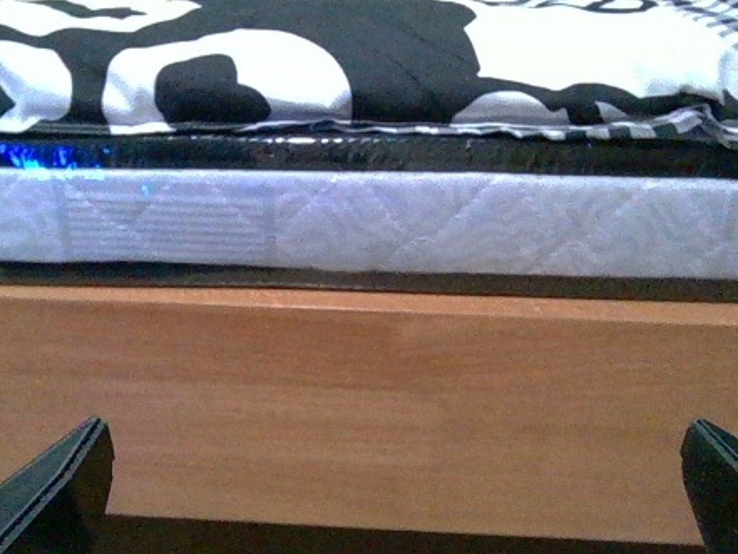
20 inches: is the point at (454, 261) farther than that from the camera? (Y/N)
N.
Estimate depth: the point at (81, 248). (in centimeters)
33.1 centimeters.
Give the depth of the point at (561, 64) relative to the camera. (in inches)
12.9 inches.
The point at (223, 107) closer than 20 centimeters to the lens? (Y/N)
N.
